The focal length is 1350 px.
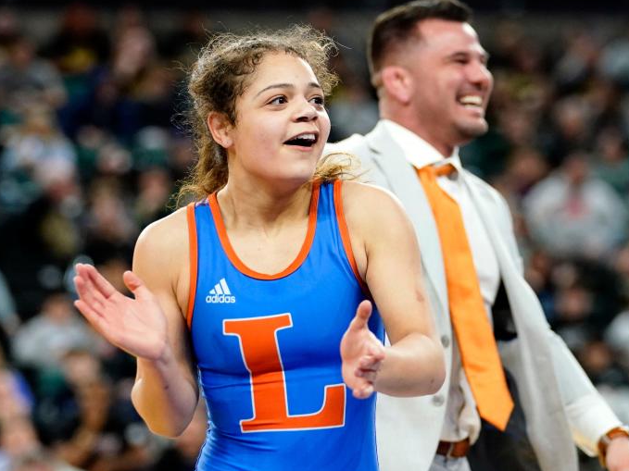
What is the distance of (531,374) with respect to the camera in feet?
14.4

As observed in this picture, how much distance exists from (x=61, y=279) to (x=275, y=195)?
7779mm

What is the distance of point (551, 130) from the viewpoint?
14.1 m

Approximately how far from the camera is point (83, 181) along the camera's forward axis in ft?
40.4

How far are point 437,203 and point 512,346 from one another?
21.1 inches

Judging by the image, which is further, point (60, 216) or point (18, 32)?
point (18, 32)

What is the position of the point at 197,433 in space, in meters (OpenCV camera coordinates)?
(-0.74, 1.25, 8.54)

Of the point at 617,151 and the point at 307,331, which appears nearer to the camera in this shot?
the point at 307,331

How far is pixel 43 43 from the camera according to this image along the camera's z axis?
47.7 feet

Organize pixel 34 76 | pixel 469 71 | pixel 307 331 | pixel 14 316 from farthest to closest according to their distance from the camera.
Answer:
1. pixel 34 76
2. pixel 14 316
3. pixel 469 71
4. pixel 307 331

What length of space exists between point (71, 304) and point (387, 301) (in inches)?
293

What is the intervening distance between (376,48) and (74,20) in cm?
952

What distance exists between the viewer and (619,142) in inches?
543

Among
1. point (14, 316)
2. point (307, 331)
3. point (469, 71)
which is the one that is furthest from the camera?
point (14, 316)

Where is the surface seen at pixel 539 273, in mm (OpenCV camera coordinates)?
(1910, 323, 11372)

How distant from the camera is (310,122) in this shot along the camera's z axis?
3370mm

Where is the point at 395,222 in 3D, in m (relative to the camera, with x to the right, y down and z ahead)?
(0.20, -0.03, 3.37)

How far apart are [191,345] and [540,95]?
11.4 metres

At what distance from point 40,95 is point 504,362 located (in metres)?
9.37

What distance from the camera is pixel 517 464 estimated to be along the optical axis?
14.5 feet

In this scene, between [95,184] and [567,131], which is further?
[567,131]

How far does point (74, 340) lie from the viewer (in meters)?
10.0

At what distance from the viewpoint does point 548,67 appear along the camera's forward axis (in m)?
15.6
